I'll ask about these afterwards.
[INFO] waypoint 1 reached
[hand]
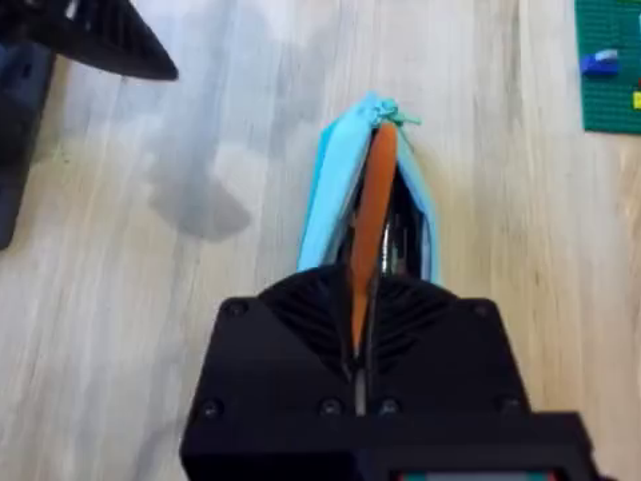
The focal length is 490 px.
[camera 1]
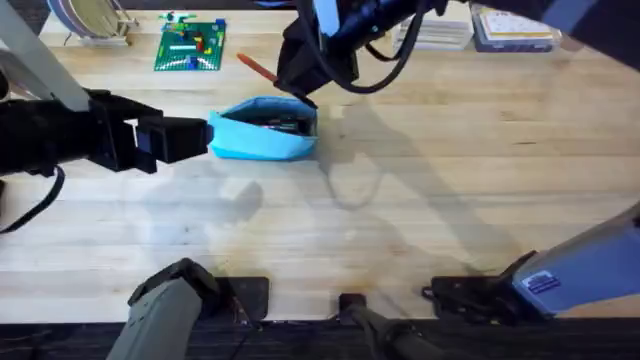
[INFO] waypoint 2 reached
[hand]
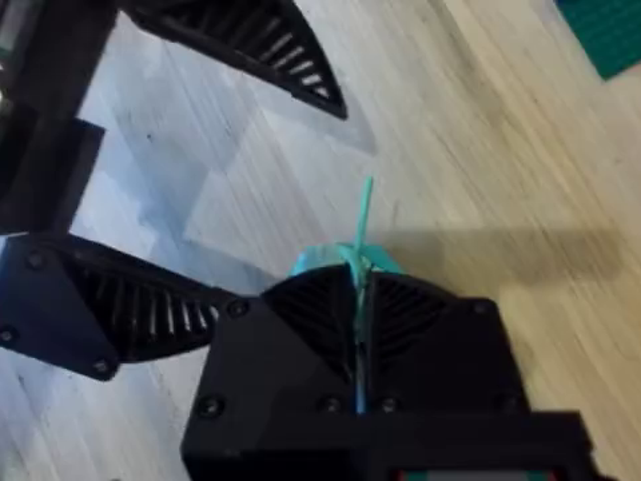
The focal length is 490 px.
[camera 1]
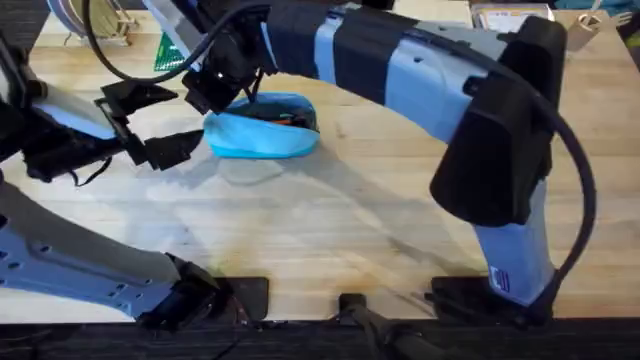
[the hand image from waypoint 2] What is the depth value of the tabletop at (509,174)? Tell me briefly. Roughly 11.4 inches from the viewpoint.
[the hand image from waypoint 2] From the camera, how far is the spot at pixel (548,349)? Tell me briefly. 11.1 inches from the camera.
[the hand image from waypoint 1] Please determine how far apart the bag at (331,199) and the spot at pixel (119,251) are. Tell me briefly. About 7.5 inches.
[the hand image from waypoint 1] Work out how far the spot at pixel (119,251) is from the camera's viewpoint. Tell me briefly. 16.1 inches, roughly.
